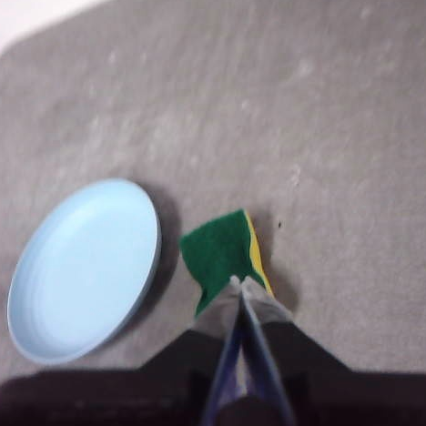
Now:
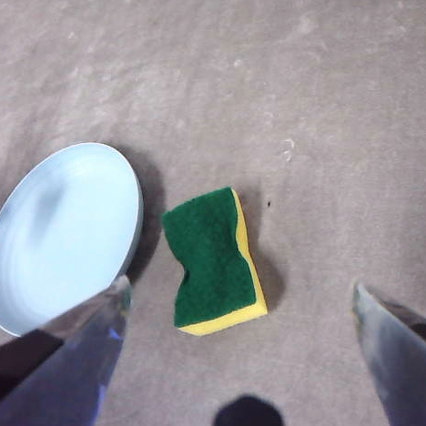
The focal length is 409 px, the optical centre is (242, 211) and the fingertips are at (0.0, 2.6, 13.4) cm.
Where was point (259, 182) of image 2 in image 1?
[270, 206]
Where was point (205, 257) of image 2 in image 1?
[221, 274]
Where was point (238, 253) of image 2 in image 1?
[253, 269]
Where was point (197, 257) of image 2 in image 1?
[213, 275]
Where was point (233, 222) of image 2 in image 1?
[246, 241]
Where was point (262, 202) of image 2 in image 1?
[273, 224]
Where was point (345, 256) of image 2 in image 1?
[354, 267]
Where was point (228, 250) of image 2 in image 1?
[243, 267]
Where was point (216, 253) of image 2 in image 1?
[231, 270]
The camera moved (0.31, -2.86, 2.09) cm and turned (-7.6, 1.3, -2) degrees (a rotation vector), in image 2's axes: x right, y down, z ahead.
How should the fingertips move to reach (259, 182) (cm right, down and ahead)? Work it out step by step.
Match in image 1: (270, 206)
Lens distortion: small
Without the rotation = (270, 206) rotated by (7.6, -1.3, 2) degrees = (262, 152)
Shift in y = 152 - 182 = -30 px
Pixels from centre = 152 - 211 = -59 px
Depth = (focal length × move down - pixels from centre × move ahead) / shift = (409 × (-2.86) - (-59) × 2.09) / (-30) = (-1169.74 - (-123.31)) / (-30) = -1046.43 / (-30) = 34.9 cm
Right of the camera = (x - centre x) × depth / focal length = (259 - 242) × 34.9 / 409 = 1.5 cm
Down from the camera = (y - centre y) × depth / focal length = (182 - 211) × 34.9 / 409 = -2.5 cm
Offset = (right, down, depth) - fingertips = (1.5, -2.5, 34.9) - (0.0, 2.6, 13.4) = (1.5, -5.1, 21.5) cm
Between the fingers? no
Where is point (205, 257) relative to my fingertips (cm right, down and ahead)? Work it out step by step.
Match in image 1: (221, 274)
Lens distortion: small
Without the rotation = (221, 274) rotated by (7.6, -1.3, 2) degrees = (211, 218)
Shift in y = 218 - 257 = -39 px
Pixels from centre = 218 - 211 = 7 px
Depth = (focal length × move down - pixels from centre × move ahead) / shift = (409 × (-2.86) - 7 × 2.09) / (-39) = (-1169.74 - 14.63) / (-39) = -1184.37 / (-39) = 30.4 cm
Right of the camera = (x - centre x) × depth / focal length = (205 - 242) × 30.4 / 409 = -2.8 cm
Down from the camera = (y - centre y) × depth / focal length = (257 - 211) × 30.4 / 409 = 3.4 cm
Offset = (right, down, depth) - fingertips = (-2.8, 3.4, 30.4) - (0.0, 2.6, 13.4) = (-2.8, 0.8, 17.0) cm
Between the fingers? no
